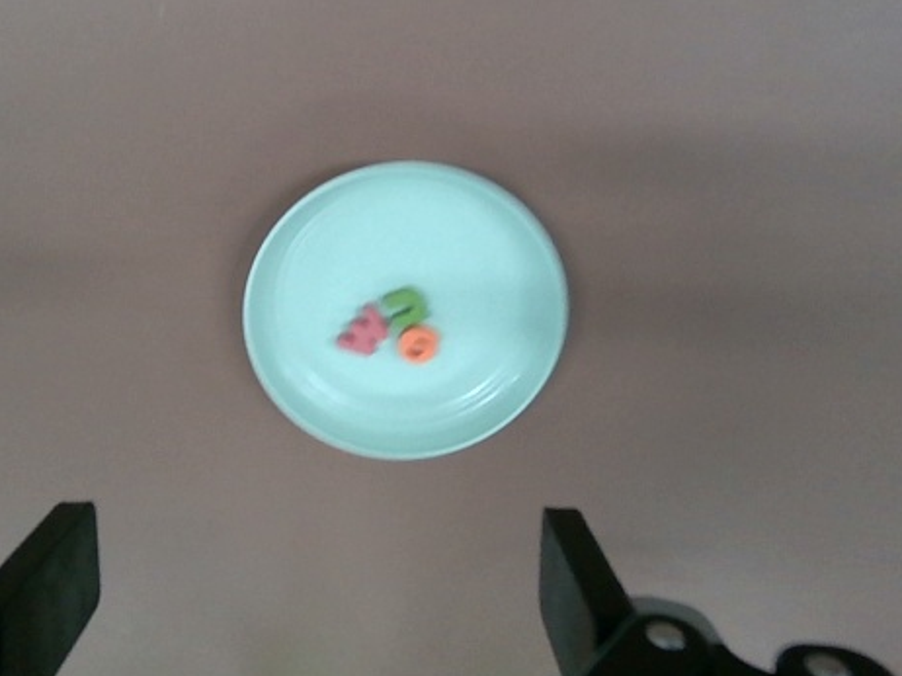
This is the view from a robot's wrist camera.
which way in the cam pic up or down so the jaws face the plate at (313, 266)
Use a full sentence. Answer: In this camera frame, the fingers aim at the plate at (313, 266) once they move up.
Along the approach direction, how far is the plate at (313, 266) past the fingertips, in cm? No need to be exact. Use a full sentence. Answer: The forward offset of the plate at (313, 266) from the gripper's fingertips along the gripper's axis is 31 centimeters.
